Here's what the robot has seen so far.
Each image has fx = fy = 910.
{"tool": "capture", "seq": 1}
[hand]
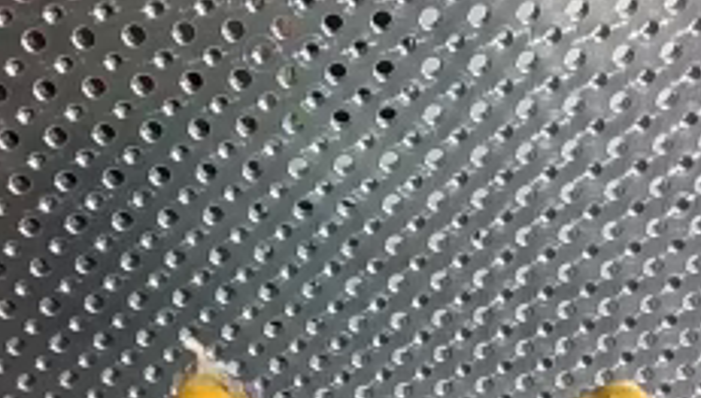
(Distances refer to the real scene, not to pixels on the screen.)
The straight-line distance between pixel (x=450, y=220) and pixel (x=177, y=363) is six inches.
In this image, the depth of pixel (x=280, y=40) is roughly fifteen inches.
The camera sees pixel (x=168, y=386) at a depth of eighteen inches.
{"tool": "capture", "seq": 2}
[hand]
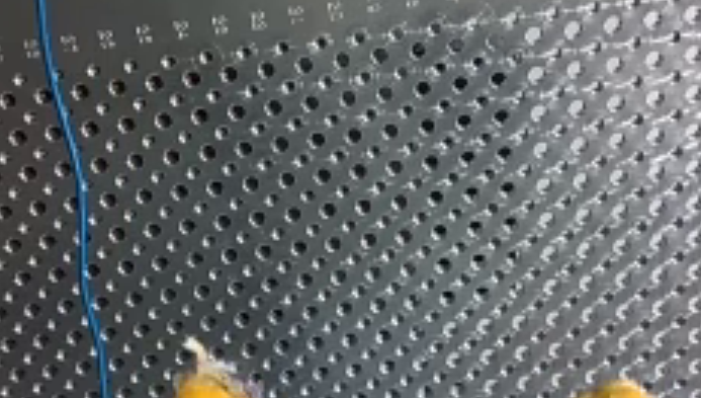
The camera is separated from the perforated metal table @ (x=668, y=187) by nineteen inches.
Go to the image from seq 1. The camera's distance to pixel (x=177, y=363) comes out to seventeen inches.
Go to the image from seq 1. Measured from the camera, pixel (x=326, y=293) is seventeen inches away.
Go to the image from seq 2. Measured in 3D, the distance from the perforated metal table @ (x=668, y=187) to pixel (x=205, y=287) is ten inches.
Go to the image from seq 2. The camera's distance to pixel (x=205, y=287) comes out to twenty-one inches.
